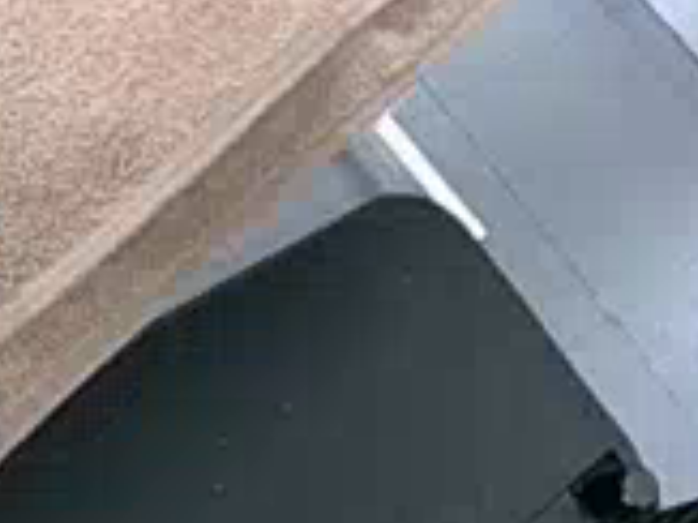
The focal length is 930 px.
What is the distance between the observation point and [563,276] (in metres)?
1.36

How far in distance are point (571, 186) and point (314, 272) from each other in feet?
2.48

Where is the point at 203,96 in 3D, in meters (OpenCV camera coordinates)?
(-0.040, -0.045, 0.257)

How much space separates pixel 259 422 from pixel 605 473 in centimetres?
30.1

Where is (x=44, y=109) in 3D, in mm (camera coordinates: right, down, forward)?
(-79, -39, 238)

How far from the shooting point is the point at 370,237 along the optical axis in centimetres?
82.0

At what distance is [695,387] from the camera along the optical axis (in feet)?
4.45

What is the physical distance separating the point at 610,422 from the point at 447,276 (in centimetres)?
19.3

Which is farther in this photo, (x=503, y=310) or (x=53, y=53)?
(x=503, y=310)

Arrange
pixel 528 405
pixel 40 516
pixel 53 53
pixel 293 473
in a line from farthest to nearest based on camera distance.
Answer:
pixel 528 405, pixel 293 473, pixel 40 516, pixel 53 53

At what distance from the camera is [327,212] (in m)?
1.23

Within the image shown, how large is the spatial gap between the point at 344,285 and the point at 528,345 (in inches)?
6.89

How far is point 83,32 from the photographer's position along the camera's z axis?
0.825ft

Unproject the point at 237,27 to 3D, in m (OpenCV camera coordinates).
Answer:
(-0.033, -0.067, 0.271)

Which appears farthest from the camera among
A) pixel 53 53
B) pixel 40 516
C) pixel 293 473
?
pixel 293 473

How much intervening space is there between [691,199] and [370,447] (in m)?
0.97

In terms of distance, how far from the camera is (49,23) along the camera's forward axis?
24.8 centimetres

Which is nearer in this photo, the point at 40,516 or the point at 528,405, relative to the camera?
the point at 40,516

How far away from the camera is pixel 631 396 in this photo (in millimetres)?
1313

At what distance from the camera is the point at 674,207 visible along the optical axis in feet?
4.90

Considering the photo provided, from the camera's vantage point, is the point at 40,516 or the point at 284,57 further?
the point at 40,516

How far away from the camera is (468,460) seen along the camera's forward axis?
76.0 cm

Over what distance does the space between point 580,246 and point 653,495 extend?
660mm
